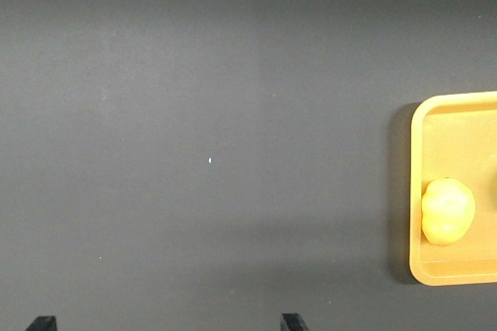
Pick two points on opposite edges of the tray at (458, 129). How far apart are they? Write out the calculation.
Actual size ~ 26.0 cm
Opposite edges: (458, 95), (458, 283)
Size in pixels = 283 - 95 = 188 px
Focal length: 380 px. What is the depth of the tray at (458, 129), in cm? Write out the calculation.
Distance = focal length * actual size / size in pixels = 380 * 26.0 / 188 = 52.6 cm
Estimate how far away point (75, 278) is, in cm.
58.2
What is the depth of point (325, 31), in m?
0.514
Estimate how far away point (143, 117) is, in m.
0.540
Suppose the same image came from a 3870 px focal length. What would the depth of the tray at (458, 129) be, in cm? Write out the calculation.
Distance = focal length * actual size / size in pixels = 3870 * 26.0 / 188 = 535.2 cm
